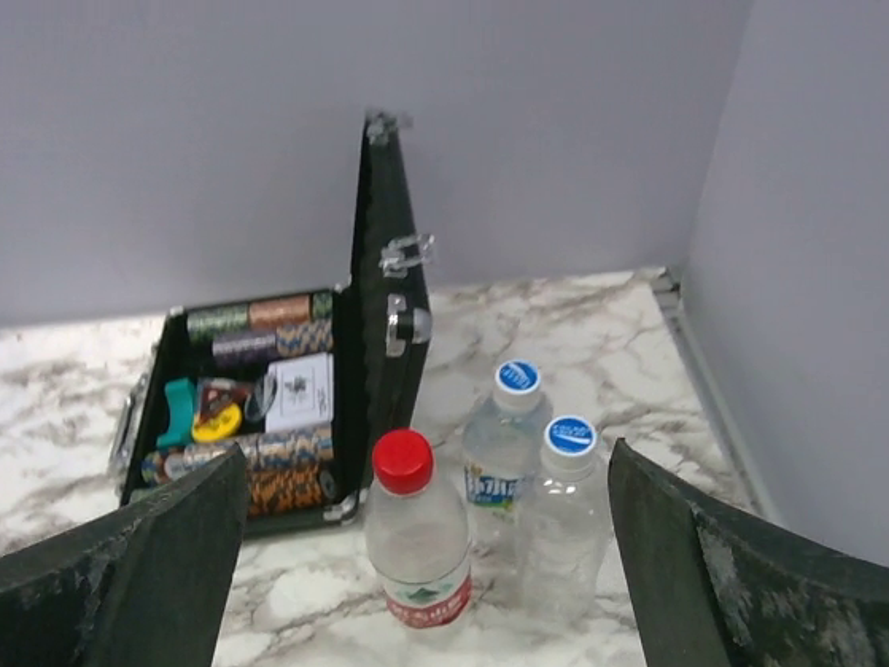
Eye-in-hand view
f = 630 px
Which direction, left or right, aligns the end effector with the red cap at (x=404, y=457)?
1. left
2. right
1. left
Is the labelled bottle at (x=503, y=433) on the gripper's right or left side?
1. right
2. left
1. right
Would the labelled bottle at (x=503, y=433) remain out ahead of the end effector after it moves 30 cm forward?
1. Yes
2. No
2. No
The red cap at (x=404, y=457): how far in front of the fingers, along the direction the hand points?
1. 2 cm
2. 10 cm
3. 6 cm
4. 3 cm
2. 10 cm
